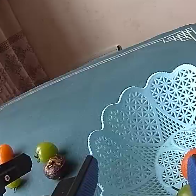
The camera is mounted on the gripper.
[INFO] sensor-to-lattice basket at pixel [144, 125] distance (m): 0.26
[INFO] the spot at [47, 68] depth (m): 1.66
[INFO] depth of the spot at [72, 191] (m): 0.09
[INFO] less depth (the spot at [94, 85] vs the spot at [10, 40]): spot at [94, 85]
[INFO] the spot at [120, 126] depth (m): 0.25
